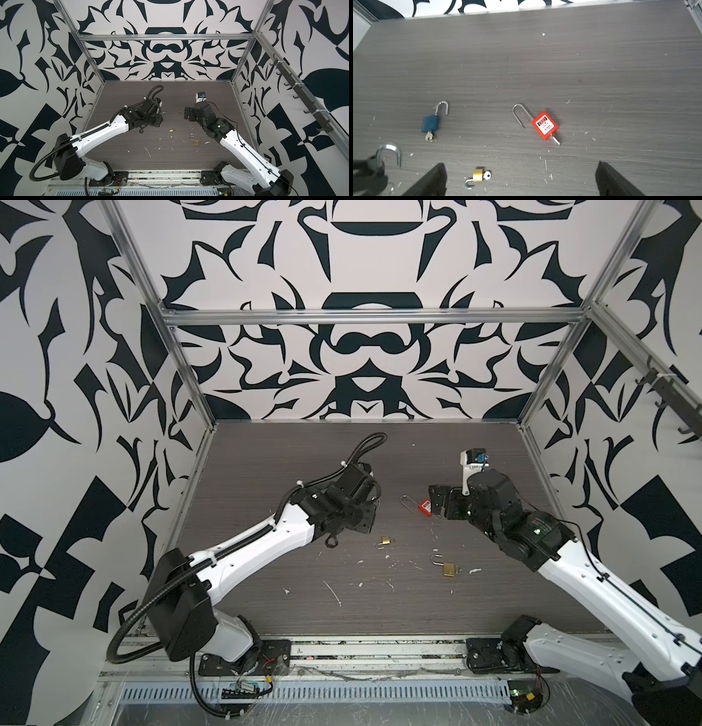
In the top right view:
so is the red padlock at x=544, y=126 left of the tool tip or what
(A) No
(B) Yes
A
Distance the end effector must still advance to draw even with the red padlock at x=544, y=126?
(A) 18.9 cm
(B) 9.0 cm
A
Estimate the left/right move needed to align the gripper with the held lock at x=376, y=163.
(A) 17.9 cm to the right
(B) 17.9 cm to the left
B
